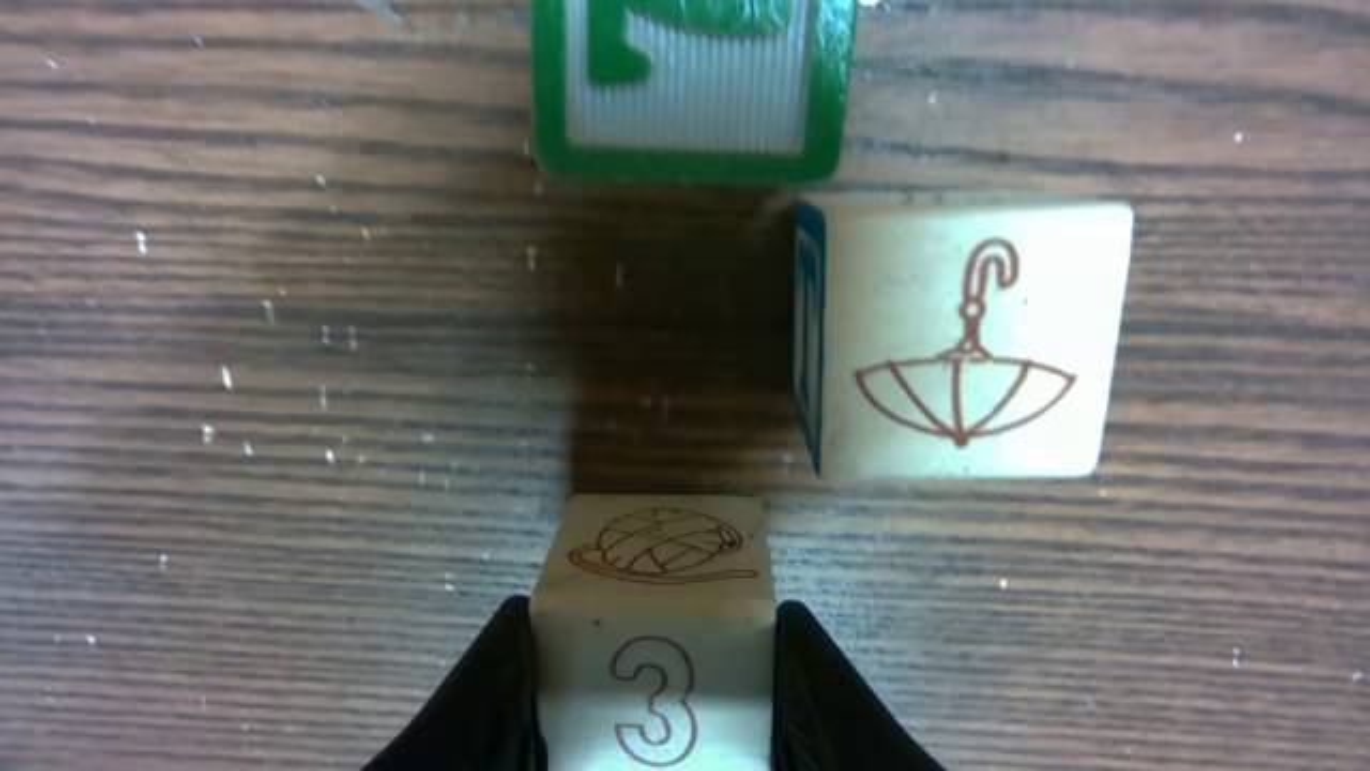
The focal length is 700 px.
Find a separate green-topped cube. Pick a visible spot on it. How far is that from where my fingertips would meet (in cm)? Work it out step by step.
Where the fingertips would meet: pixel (677, 638), depth ≈ 9.5 cm
Separate green-topped cube: pixel (692, 86), depth ≈ 6.5 cm
Forward = object depth − fingertip depth = 6.5 − 9.5 = -3.0 cm
Right of the fingertips ≈ 0.1 cm
Down from the fingertips ≈ -6.3 cm
Distance = √(forward² + right² + down²) = √((-3.0)² + 0.1² + (-6.3)²) = 7.0 cm
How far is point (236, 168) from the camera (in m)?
0.099
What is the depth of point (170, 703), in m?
0.128
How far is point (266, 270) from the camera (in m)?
0.103
